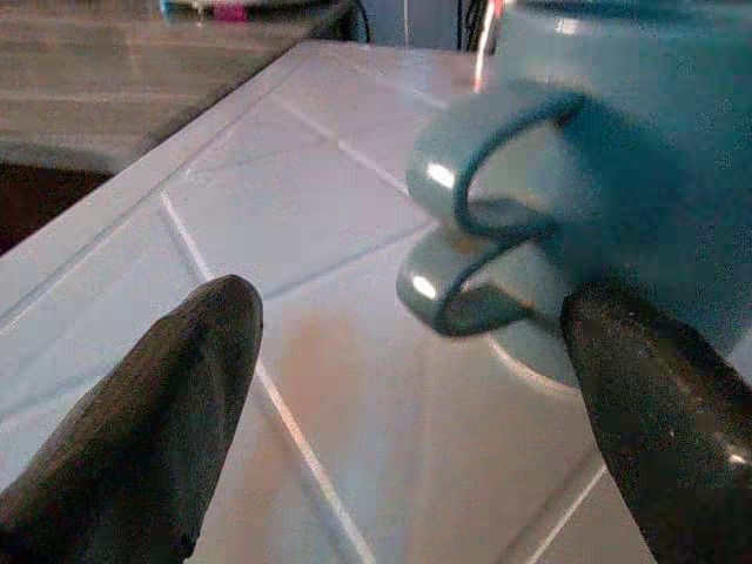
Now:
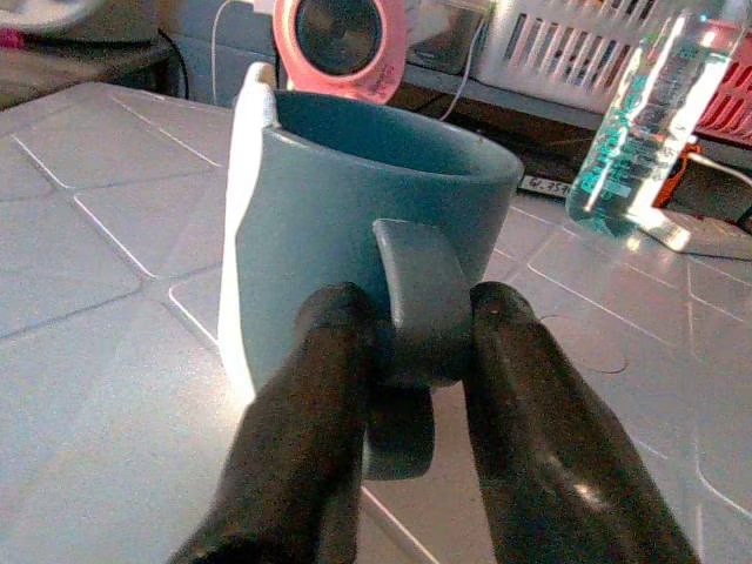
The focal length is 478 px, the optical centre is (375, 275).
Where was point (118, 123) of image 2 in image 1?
[341, 74]
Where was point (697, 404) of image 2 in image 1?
out of view
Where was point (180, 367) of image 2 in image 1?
hidden
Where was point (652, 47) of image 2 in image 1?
out of view
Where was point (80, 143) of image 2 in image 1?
[321, 96]
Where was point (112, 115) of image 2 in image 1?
[333, 67]
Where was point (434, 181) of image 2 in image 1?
moved
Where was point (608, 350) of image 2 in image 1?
out of view
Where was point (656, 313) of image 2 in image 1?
out of view
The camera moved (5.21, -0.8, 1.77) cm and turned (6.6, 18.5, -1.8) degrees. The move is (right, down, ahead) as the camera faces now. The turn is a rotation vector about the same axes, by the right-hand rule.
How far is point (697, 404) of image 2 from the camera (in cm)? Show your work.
Match in image 1: out of view, so can't triangulate
Estimated depth ≈ 20.6 cm
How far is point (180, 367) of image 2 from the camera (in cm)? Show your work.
Match in image 1: hidden, so can't triangulate
Estimated depth ≈ 16.3 cm
